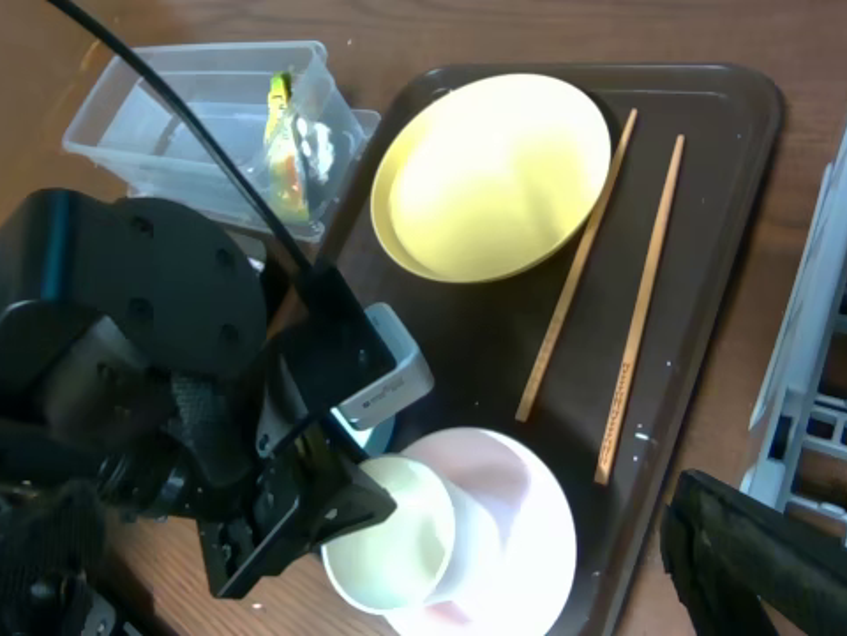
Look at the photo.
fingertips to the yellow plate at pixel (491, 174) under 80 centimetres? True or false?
True
